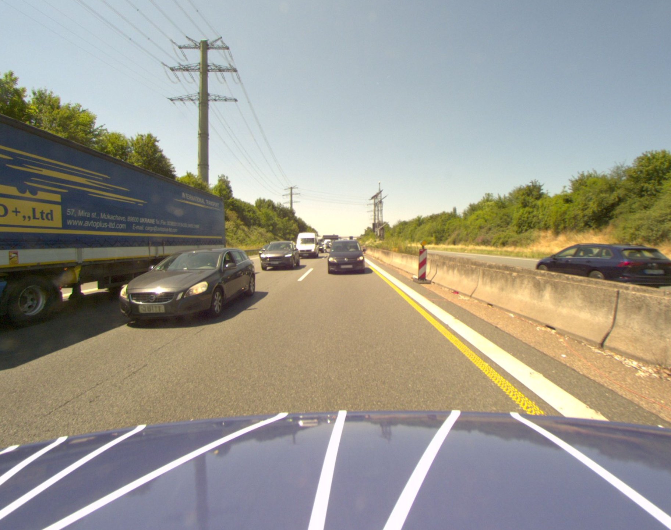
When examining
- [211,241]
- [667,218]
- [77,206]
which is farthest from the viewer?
[667,218]

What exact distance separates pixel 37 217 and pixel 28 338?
7.88 feet

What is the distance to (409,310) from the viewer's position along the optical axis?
7872 millimetres

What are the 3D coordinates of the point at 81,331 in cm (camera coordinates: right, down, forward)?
(-510, 131, 695)

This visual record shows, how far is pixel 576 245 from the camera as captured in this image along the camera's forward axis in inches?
1403

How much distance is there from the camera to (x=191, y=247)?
45.5 feet

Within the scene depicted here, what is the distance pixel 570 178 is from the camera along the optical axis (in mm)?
42625

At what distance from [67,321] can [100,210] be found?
279 centimetres

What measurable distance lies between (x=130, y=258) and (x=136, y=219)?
1.23 m

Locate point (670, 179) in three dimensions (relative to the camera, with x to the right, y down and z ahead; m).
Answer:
(30.33, -7.76, 29.17)

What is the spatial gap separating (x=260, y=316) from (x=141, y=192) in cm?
622

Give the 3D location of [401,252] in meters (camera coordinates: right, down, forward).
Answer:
(4.31, -0.86, 21.51)

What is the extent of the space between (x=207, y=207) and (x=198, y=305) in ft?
33.0

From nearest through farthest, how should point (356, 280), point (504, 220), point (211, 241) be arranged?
1. point (356, 280)
2. point (211, 241)
3. point (504, 220)

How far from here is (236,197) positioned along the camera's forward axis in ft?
252

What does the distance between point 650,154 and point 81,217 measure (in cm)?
4332

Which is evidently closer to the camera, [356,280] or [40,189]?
[40,189]

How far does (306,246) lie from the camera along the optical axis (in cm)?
3132

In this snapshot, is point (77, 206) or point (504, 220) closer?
point (77, 206)

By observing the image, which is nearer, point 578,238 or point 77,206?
point 77,206

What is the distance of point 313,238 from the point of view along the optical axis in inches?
1298

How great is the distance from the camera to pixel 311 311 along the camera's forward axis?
8.13m

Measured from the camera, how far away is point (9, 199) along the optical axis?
250 inches
